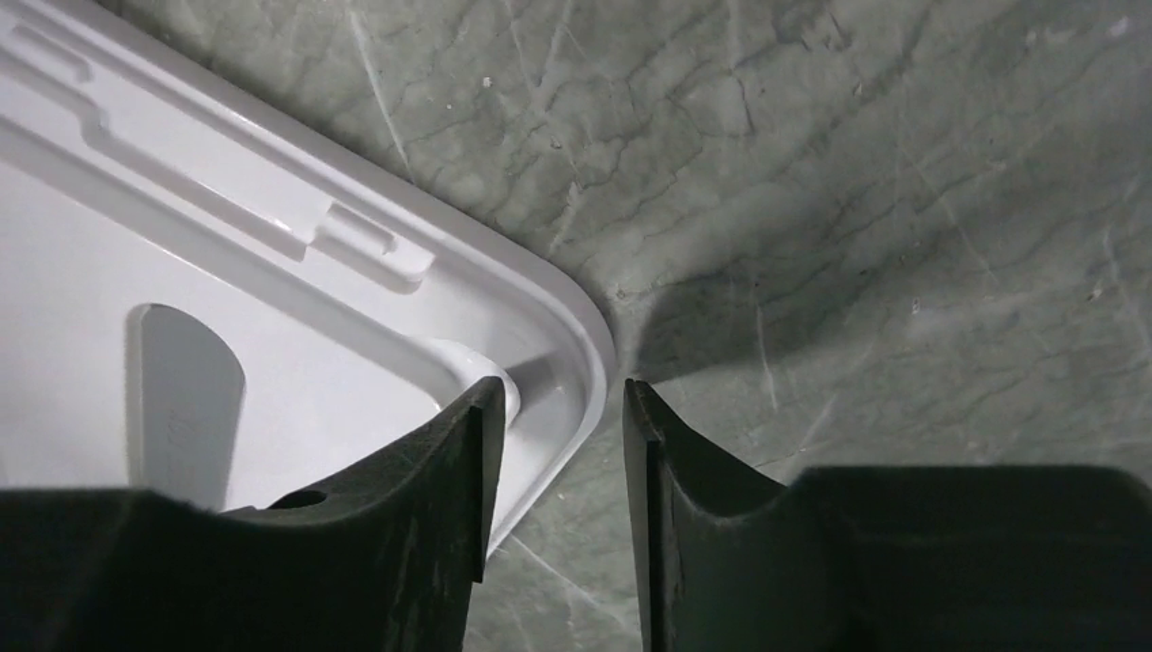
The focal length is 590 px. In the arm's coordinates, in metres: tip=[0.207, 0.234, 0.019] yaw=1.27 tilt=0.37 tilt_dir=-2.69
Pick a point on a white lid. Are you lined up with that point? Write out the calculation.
White lid: at (185, 207)
Spot straight below the gripper: (563, 397)
Error right in the image ≈ -0.092 m
Error up in the image ≈ 0.045 m
Image right, in the arm's axes = (cos(yaw), sin(yaw)) = (cos(1.27), sin(1.27)) = (0.296, 0.955)
Image up, in the arm's axes = (-sin(yaw), cos(yaw)) = (-0.955, 0.296)
Move = error right × image right + error up × image up = -0.092 × (0.296, 0.955) + 0.045 × (-0.955, 0.296) = (-0.070, -0.075) m
New position = tip + move = (0.207, 0.234) + (-0.070, -0.075) = (0.137, 0.159) m
Length of the move = √((-0.070)² + (-0.075)²) = 0.103 m
Lined up (within 0.02 m)? 0.103 ≥ 0.02, so no
